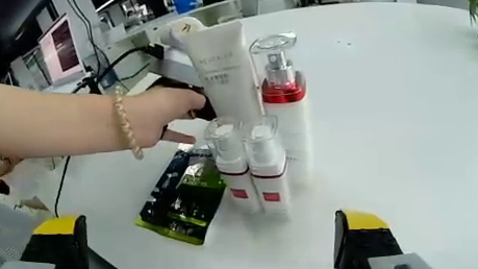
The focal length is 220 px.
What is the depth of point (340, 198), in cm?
20.1
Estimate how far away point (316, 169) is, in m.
0.246
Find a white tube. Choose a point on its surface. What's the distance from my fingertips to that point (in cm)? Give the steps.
Where the fingertips would meet: at (228, 209), depth ≈ 12.8 cm
White tube: at (217, 51), depth ≈ 18.8 cm
Ahead = object depth - fingertip depth = 18.8 - 12.8 = 6.0 cm
Right of the fingertips ≈ -0.5 cm
Down from the fingertips ≈ -11.5 cm
Straight-line distance = √(ahead² + right² + down²) = √(6.0² + (-0.5)² + (-11.5)²) = 13.0 cm
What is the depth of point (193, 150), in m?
0.358
